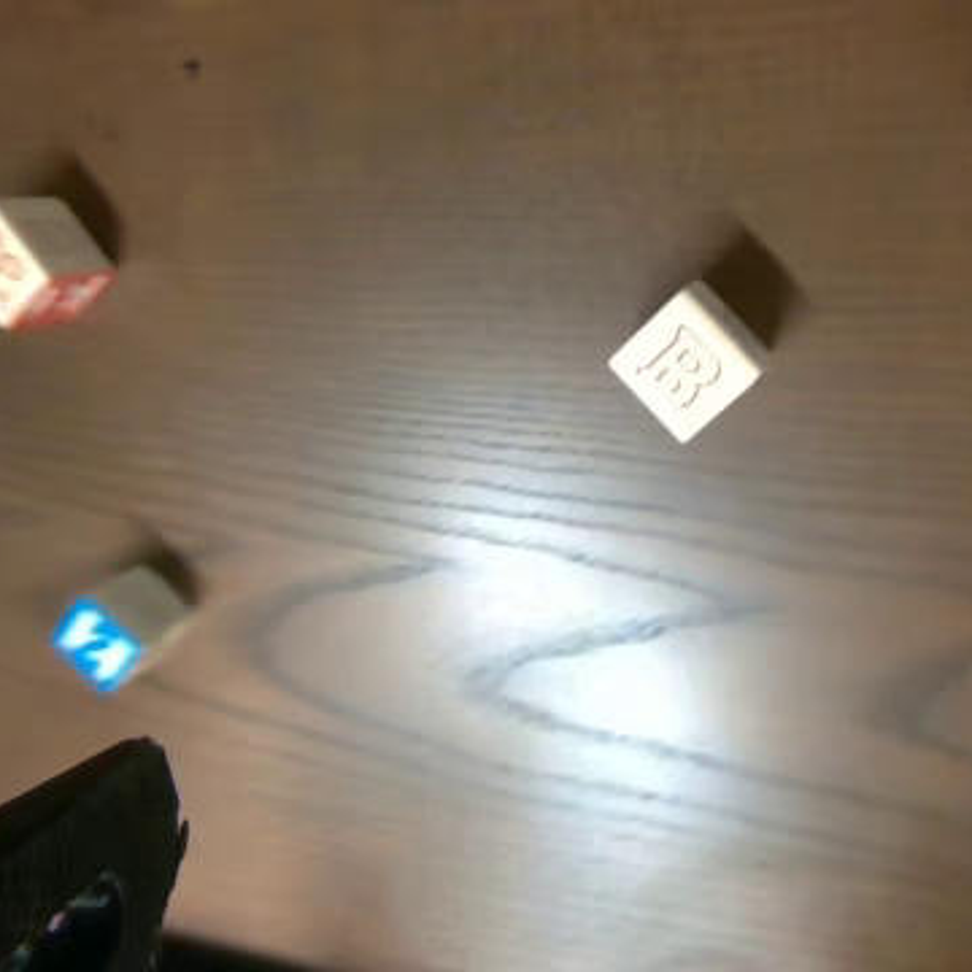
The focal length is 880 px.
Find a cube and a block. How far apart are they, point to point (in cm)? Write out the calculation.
Cube: pixel (117, 630), depth ≈ 31.3 cm
Block: pixel (33, 268), depth ≈ 27.6 cm
Offset in the image plane ≈ 12.1 cm
Depth offset = 31.3 - 27.6 = 3.7 cm
Total distance = √(offset in the image plane² + depth offset²) = √(12.1² + 3.7²) = 12.7 cm
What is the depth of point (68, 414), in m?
0.327
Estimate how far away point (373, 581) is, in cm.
31.3
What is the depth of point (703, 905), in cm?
31.9
